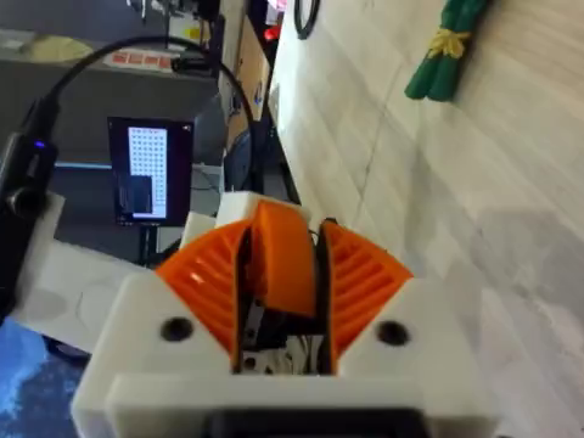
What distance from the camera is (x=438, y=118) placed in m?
0.327

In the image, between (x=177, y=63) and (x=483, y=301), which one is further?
(x=177, y=63)

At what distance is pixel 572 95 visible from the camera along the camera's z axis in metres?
0.223

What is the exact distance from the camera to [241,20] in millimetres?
2007

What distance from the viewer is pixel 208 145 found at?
9.665 feet

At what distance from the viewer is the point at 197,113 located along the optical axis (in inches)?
128.97

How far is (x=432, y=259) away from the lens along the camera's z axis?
0.329 meters

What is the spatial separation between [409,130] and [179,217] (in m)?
1.906

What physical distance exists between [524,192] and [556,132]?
36mm

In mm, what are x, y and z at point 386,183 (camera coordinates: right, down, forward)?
(83, -32, 399)

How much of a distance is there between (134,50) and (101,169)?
95.7cm

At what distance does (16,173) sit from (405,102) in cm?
29.2

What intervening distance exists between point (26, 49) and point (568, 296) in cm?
391.4

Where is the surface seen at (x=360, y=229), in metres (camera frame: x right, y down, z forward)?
(0.068, 0.010, 0.445)

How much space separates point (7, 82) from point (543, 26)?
372.4cm

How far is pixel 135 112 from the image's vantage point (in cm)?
321.6

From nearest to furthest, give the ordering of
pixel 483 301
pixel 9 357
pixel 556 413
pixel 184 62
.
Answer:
pixel 556 413
pixel 483 301
pixel 9 357
pixel 184 62

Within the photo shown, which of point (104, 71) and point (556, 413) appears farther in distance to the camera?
point (104, 71)

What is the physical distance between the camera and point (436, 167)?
32.9 centimetres

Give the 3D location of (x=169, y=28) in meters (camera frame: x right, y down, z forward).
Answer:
(-1.611, -2.510, 5.762)

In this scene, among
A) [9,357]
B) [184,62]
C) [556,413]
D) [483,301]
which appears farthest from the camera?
[184,62]

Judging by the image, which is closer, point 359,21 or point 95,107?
point 359,21

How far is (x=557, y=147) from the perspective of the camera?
230 millimetres
